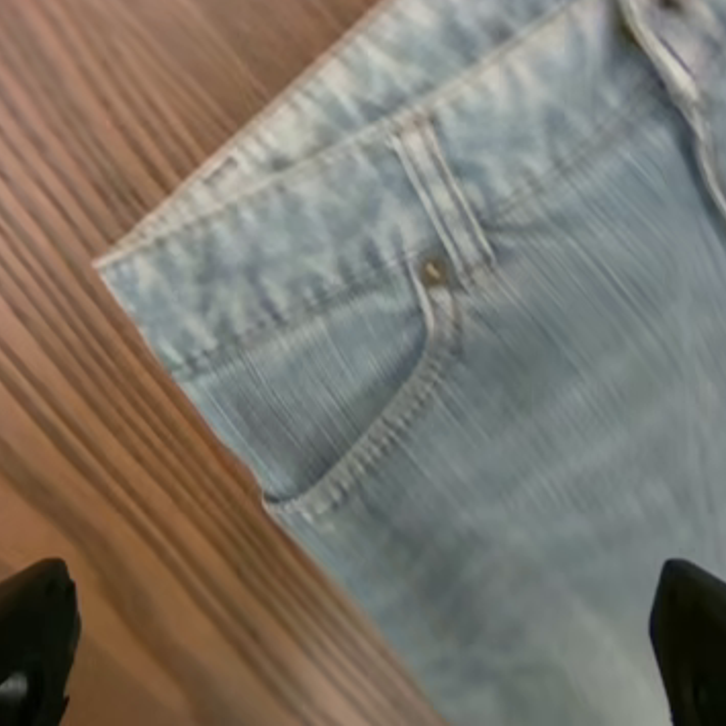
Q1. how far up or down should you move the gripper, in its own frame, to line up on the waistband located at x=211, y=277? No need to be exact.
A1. Nudge it 9 mm up.

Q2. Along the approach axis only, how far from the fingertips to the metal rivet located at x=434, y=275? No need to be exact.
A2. The metal rivet located at x=434, y=275 is 129 mm ahead.

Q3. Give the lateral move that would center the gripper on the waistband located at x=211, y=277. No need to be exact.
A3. Maybe 45 mm left.

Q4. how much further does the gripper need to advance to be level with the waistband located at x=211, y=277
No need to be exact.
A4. Roughly 112 mm ahead of the tips.

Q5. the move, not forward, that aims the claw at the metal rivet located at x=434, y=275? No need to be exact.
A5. 21 mm right and 4 mm up, then it's aligned.

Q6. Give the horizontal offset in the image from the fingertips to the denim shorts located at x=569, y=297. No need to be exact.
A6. Close to 66 mm right.

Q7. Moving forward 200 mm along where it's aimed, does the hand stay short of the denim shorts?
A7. no

